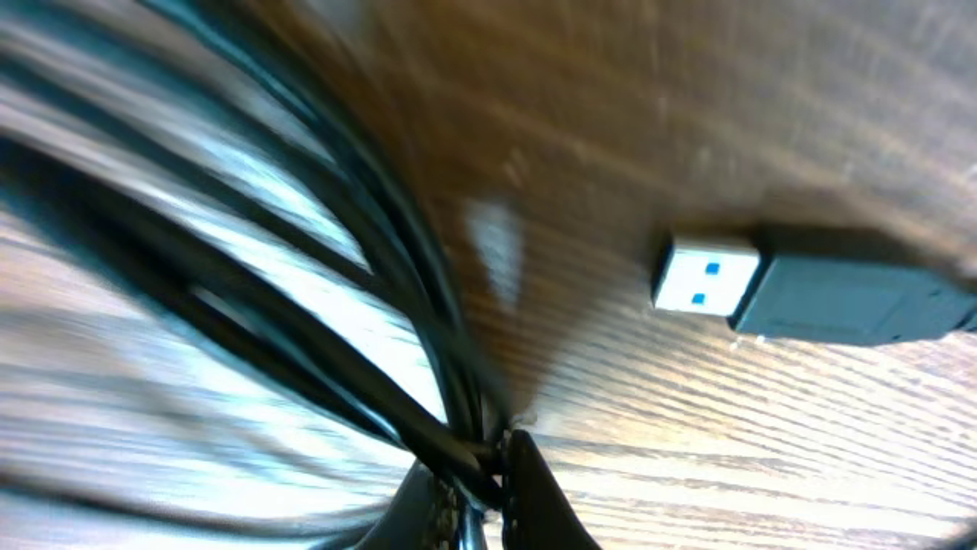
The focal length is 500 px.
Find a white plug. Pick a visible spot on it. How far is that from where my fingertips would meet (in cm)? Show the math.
Where the fingertips would meet: at (485, 451), depth ≈ 9.5 cm
White plug: at (710, 266), depth ≈ 7.1 cm
Forward = object depth - fingertip depth = 7.1 - 9.5 = -2.4 cm
Right of the fingertips ≈ 3.3 cm
Down from the fingertips ≈ -3.5 cm
Distance = √(forward² + right² + down²) = √((-2.4)² + 3.3² + (-3.5)²) = 5.4 cm
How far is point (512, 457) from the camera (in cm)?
7.9
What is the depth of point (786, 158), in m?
0.06
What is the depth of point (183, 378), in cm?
9.5
